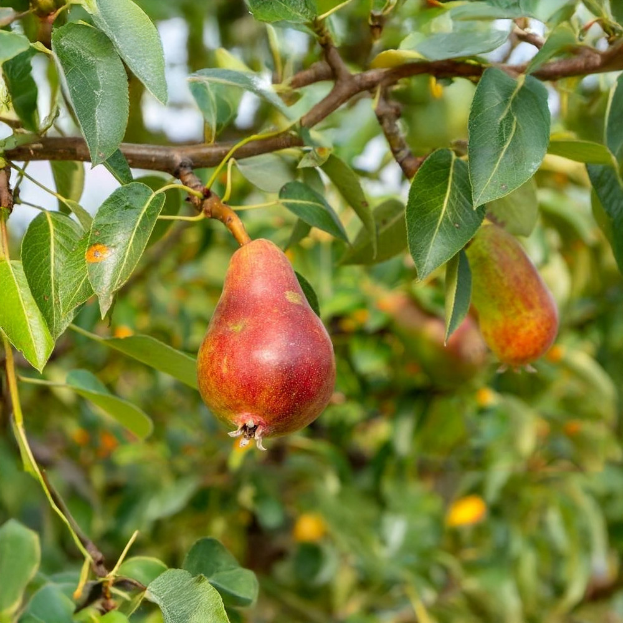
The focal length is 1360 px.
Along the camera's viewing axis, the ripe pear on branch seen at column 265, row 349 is 60 centimeters out.
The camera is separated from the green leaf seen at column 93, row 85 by 60 centimeters.
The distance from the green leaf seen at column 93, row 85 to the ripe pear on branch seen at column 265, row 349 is 14 centimeters.
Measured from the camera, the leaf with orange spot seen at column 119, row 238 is 60 centimeters away.
